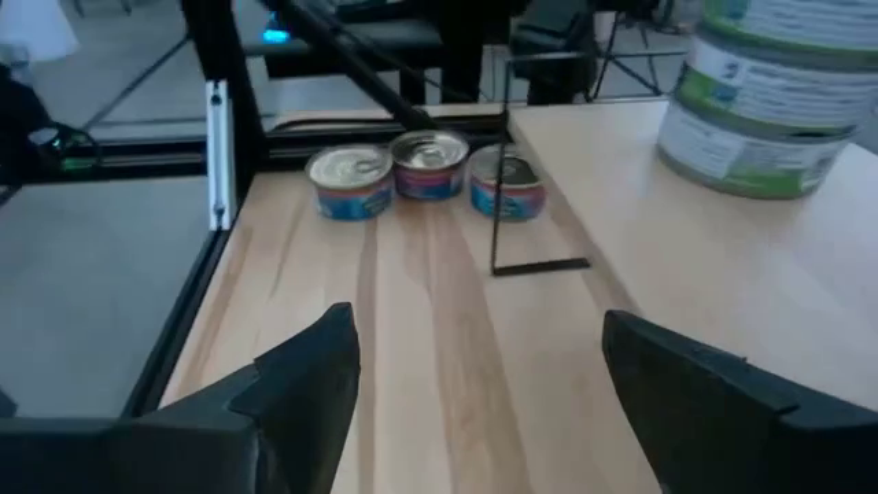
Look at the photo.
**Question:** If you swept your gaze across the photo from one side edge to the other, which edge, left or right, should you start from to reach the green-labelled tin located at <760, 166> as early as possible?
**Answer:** right

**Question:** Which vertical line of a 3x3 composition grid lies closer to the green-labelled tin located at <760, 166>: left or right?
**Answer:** right

